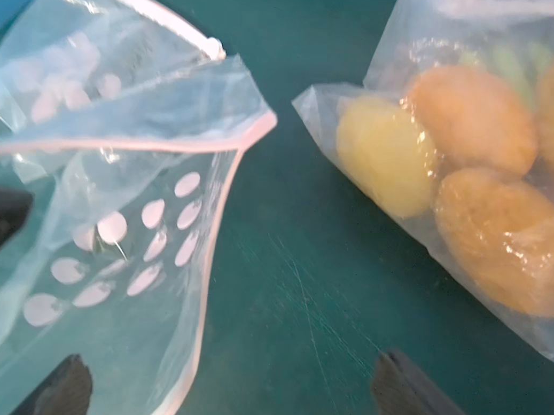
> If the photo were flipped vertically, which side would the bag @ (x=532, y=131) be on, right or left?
right
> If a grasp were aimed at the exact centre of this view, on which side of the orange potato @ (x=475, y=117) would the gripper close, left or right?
left
